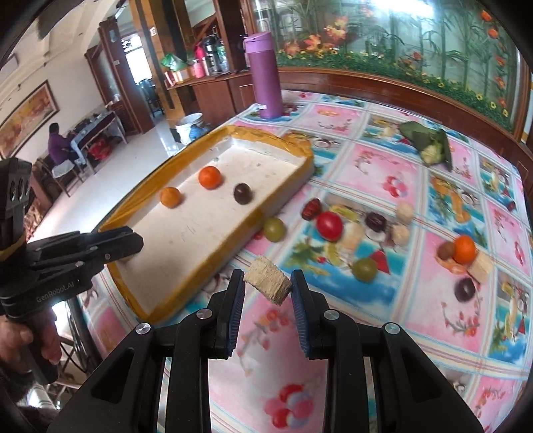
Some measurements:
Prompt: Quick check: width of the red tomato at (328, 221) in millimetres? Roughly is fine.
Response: 30

